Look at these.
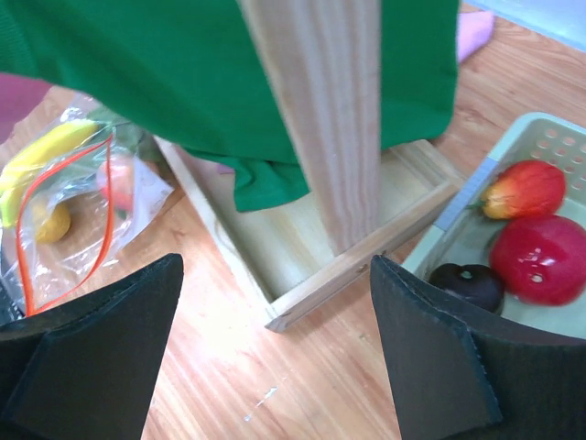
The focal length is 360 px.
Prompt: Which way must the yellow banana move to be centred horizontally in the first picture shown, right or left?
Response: right

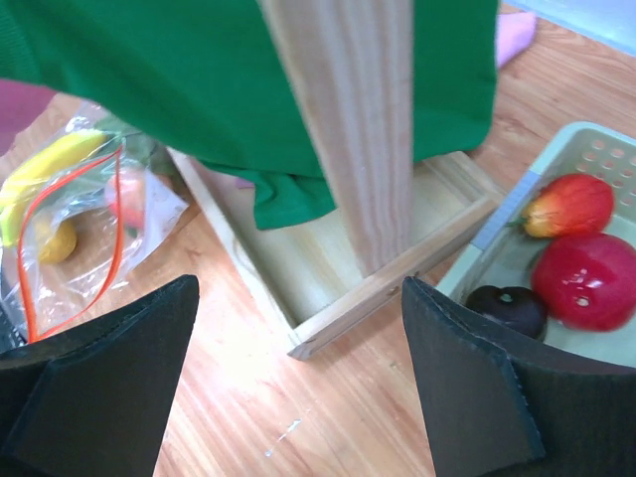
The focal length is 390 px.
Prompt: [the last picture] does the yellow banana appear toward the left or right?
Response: left

